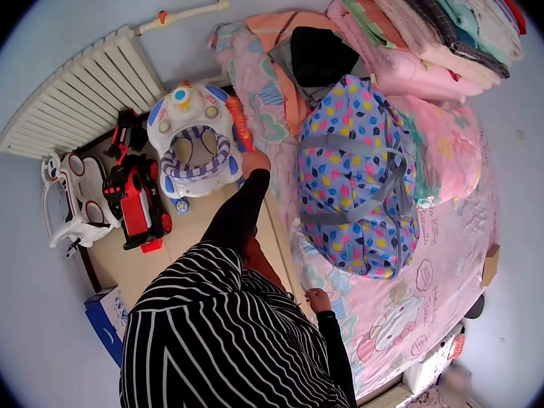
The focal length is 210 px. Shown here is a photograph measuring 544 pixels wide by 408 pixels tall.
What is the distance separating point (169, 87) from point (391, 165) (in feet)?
3.803

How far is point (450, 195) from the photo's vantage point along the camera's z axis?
0.588 meters

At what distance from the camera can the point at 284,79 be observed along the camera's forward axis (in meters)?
0.696

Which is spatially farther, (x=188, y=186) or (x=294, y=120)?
(x=188, y=186)

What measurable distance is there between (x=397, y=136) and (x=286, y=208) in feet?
1.559

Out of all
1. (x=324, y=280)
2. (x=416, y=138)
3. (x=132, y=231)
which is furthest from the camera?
(x=132, y=231)

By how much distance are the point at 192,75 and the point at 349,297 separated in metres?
1.396

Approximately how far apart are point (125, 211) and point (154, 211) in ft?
0.645

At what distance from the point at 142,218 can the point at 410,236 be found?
49.19 inches

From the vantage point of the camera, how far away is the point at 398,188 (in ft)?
1.446

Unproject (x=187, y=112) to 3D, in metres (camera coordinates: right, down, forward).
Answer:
(-0.408, -0.446, 0.879)

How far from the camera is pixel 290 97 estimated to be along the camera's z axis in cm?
70.3

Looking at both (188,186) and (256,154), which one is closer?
(256,154)

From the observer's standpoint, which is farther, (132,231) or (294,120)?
(132,231)

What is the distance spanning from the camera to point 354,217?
18.63 inches

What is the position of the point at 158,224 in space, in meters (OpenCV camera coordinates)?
(-0.696, 0.120, 1.146)

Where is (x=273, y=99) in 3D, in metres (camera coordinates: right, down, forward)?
(0.007, -0.402, 0.731)

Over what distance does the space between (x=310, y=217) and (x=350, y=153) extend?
0.727 feet

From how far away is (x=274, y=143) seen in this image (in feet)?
2.407

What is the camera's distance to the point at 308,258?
2.512 feet

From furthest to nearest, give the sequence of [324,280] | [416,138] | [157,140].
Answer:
1. [157,140]
2. [324,280]
3. [416,138]

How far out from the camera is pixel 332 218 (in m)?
0.524

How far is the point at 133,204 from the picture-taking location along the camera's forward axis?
1012mm
